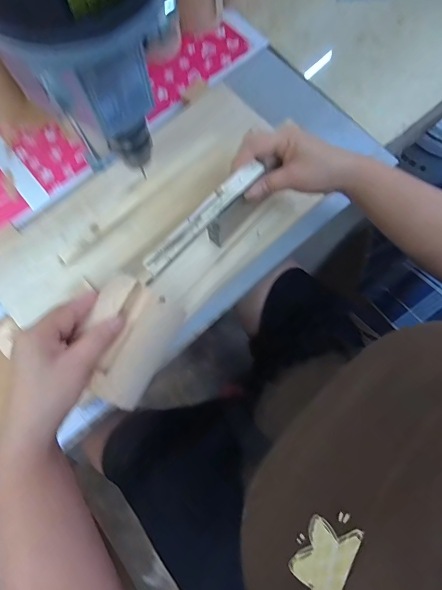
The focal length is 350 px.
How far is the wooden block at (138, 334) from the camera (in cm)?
30.8
